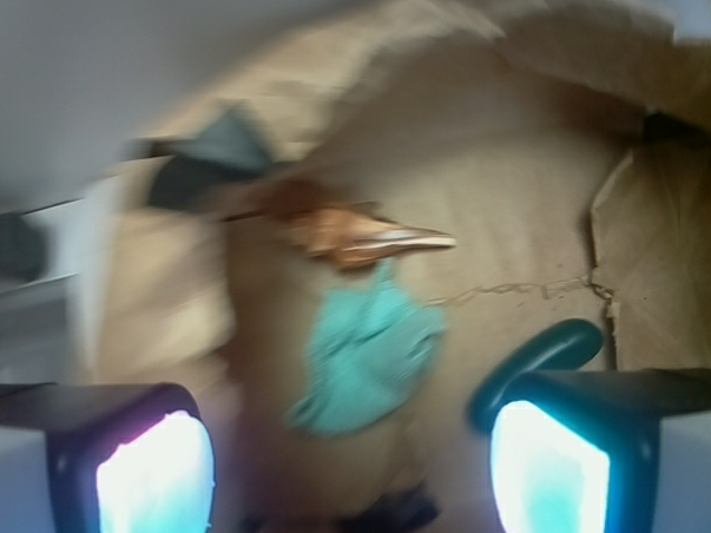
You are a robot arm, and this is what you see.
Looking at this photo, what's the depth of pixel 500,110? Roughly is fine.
19 centimetres.
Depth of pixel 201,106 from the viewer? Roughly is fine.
10 centimetres.
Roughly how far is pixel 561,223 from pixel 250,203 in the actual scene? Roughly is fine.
16 centimetres.
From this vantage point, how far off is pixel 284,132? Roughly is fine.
11 centimetres.
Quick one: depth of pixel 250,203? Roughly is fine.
20 centimetres.
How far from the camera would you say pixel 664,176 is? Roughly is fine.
19 centimetres.
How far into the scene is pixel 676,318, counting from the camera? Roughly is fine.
19 centimetres.
